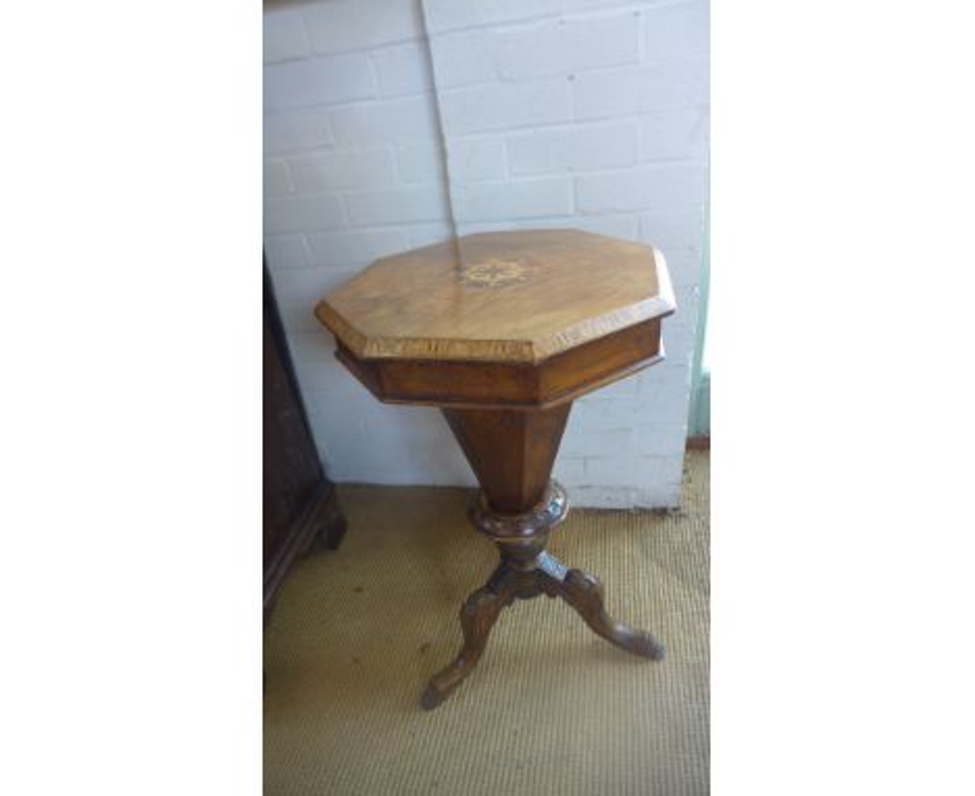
the tripod base distance from viewpoint: 104.1cm
farthest of the inlaid central medallion and the scrolled foot at x=473, y=640: the scrolled foot
more distant of the octagonal table top / point x=423, y=561: point x=423, y=561
point x=623, y=113 depth estimate: 101.4cm
point x=305, y=82 distance from lens: 108.6cm
3D distance between the scrolled foot at x=473, y=640 and the tripod base at x=530, y=584: 12.4cm
